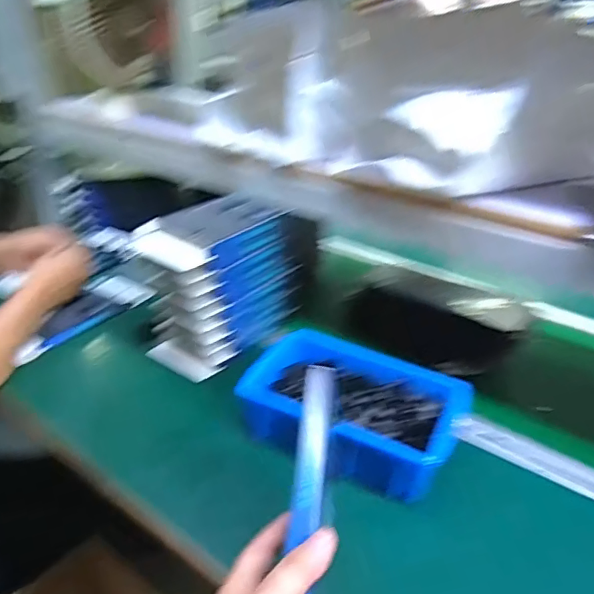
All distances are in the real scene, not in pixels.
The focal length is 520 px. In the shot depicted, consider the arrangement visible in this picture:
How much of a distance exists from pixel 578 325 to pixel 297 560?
0.760 m

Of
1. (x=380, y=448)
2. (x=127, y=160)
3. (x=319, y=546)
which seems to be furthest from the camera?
(x=127, y=160)

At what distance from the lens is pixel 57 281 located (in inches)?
27.63

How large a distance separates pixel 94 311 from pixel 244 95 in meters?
0.623

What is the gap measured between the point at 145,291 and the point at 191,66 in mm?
568

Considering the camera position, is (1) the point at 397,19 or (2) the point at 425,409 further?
(1) the point at 397,19

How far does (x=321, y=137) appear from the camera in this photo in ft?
2.033

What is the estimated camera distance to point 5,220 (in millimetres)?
1373

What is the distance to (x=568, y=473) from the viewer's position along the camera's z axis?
0.555 metres

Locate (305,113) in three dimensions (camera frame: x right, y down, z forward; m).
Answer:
(0.006, -0.205, 0.618)

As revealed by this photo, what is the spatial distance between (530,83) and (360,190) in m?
0.322

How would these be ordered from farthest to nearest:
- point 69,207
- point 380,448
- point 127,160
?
point 69,207 > point 127,160 > point 380,448

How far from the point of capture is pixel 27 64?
33.17 inches

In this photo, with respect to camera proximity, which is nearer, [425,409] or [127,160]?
[425,409]

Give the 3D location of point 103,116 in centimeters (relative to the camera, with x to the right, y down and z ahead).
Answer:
(-33.8, -30.9, 90.1)

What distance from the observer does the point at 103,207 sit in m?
1.007

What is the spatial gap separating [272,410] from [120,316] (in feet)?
1.180

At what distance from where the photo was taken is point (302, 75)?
607 mm

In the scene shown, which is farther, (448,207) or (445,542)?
(448,207)

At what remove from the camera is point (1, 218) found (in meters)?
1.367

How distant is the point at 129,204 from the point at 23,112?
0.780ft

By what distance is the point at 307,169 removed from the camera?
638 millimetres

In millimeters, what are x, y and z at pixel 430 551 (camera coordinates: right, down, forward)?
(123, 238, 476)
